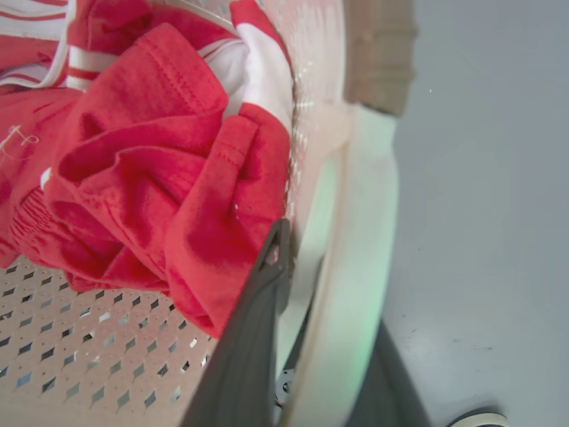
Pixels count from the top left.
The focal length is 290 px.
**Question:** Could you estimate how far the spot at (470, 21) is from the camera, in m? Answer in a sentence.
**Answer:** The range from the camera to the spot at (470, 21) is 0.225 meters.

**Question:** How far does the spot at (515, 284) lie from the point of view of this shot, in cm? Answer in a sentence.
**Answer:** From the viewpoint of this photo, the spot at (515, 284) is 30.7 centimeters away.

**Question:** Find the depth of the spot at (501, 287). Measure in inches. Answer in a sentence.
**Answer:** In this image, the depth of the spot at (501, 287) is roughly 12.2 inches.

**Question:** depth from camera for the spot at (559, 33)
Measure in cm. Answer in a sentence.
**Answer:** The spot at (559, 33) appears at a camera distance of 22.3 centimeters.

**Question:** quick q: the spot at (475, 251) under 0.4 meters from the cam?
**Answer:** Yes

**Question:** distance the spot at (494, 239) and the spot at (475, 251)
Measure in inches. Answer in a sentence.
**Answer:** The vector from the spot at (494, 239) to the spot at (475, 251) has a length of 0.9 inches.

